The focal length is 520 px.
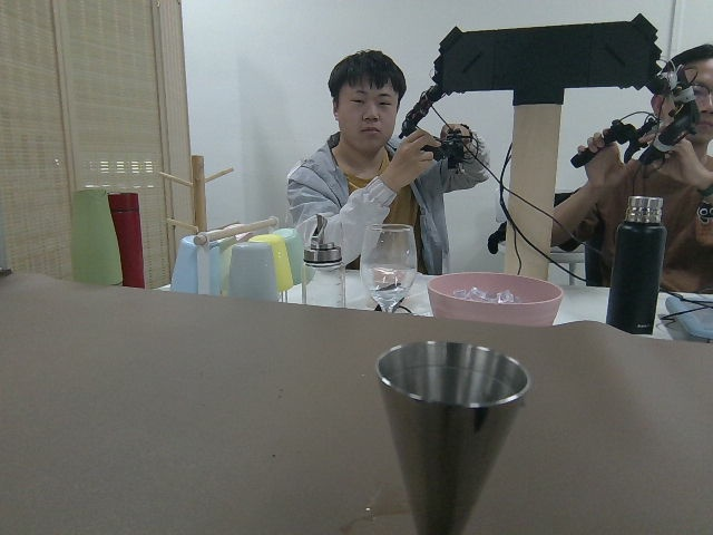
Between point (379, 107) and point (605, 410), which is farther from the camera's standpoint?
point (379, 107)

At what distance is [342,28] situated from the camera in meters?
2.402

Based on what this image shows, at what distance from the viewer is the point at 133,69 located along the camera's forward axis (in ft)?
5.670

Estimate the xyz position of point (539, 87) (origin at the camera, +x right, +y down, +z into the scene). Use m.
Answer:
(0.375, -0.375, 1.062)

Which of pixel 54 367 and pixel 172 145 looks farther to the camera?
pixel 172 145

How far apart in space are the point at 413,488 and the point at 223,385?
28.6 centimetres

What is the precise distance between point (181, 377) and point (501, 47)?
0.949 meters

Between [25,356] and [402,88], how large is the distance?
1074 millimetres

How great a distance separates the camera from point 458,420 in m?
0.141

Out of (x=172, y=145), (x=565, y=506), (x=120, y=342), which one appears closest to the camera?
(x=565, y=506)

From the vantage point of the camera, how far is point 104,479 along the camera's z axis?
294 mm

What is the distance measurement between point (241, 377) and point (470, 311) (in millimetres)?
366

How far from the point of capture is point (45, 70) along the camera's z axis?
1.406 metres

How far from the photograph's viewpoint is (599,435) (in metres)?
0.345

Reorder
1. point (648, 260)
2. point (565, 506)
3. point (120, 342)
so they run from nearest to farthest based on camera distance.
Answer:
point (565, 506)
point (120, 342)
point (648, 260)

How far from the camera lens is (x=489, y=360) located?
17.6 centimetres

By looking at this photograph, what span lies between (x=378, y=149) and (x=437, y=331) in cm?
87.9

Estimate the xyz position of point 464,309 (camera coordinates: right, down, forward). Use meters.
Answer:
(0.145, 0.052, 0.701)

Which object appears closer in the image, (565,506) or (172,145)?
(565,506)

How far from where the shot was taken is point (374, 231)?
0.686 metres

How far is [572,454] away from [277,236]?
23.23 inches

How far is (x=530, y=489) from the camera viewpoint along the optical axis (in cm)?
28.9

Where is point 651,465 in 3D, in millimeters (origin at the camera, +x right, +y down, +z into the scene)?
(177, 117, 311)
